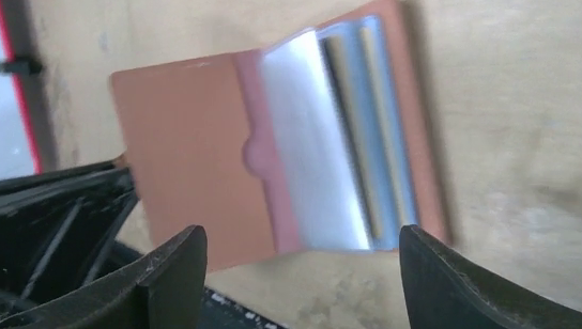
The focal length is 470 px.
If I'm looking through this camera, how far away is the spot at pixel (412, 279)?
I'd estimate 12.7 centimetres.
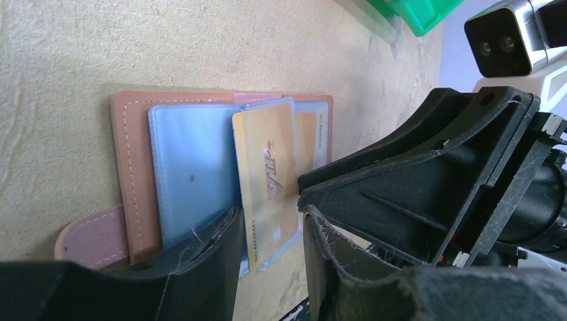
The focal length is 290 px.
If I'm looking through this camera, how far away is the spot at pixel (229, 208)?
I'd estimate 13.3 centimetres.
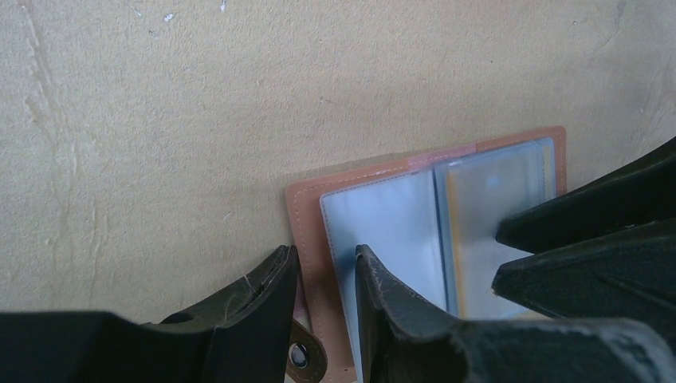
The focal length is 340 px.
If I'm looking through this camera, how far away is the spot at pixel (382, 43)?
I'd estimate 15.2 centimetres.
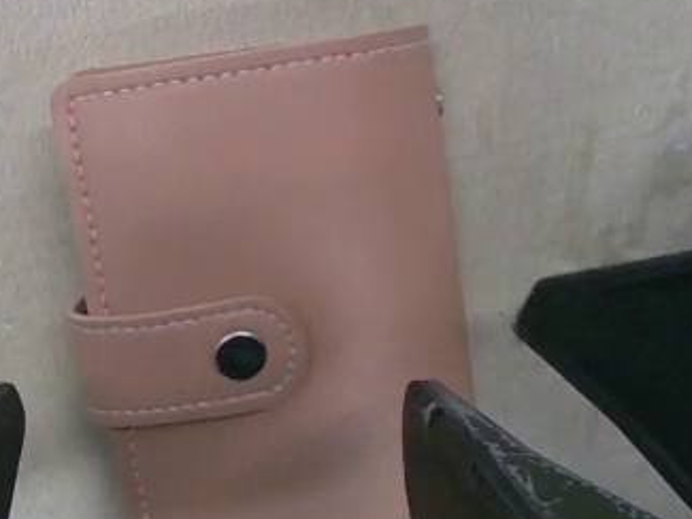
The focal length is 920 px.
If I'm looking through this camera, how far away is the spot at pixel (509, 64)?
I'd estimate 20.3 centimetres.
